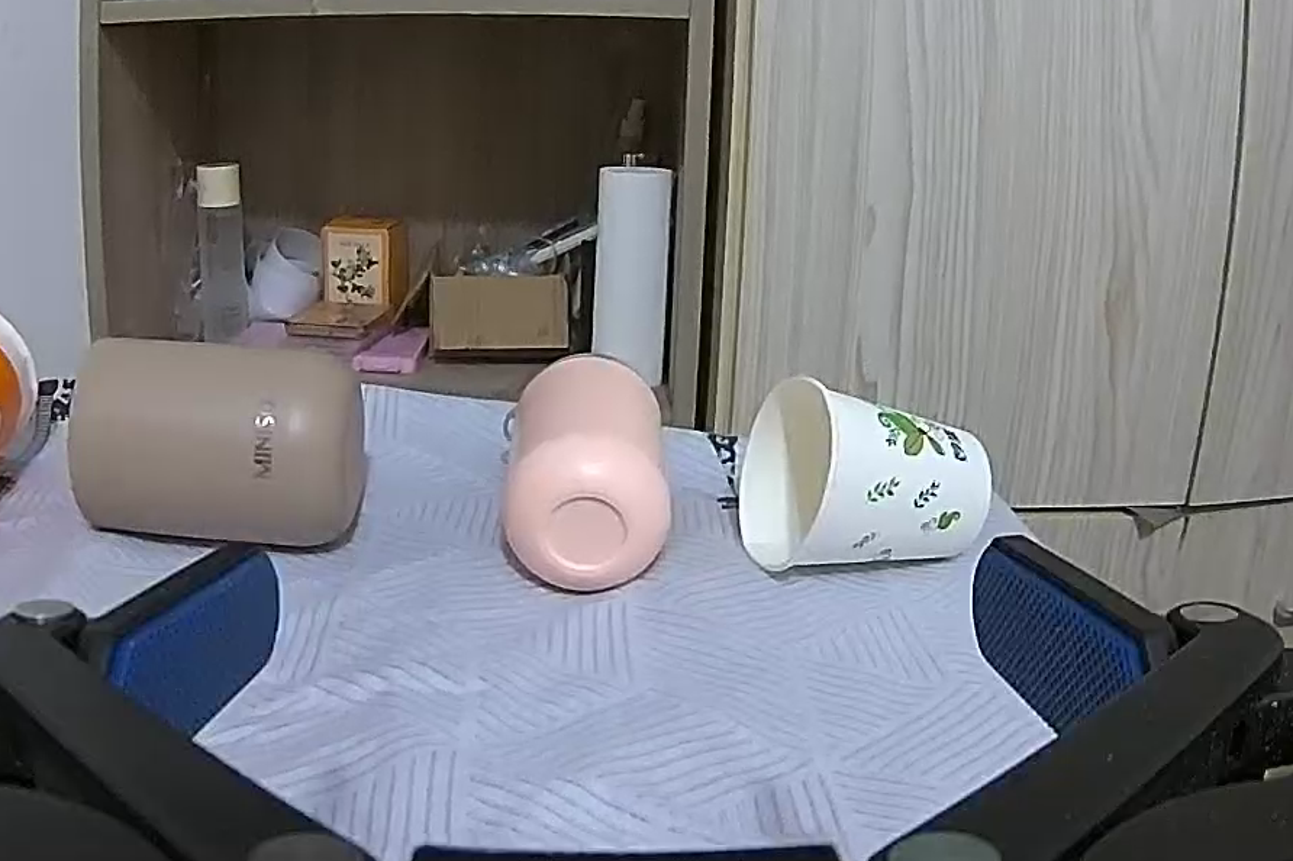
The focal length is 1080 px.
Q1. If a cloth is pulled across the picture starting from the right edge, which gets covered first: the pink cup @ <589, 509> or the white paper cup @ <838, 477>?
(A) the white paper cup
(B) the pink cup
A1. (A) the white paper cup

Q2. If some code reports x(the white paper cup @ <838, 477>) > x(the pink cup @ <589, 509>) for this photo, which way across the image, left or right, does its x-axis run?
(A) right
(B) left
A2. (A) right

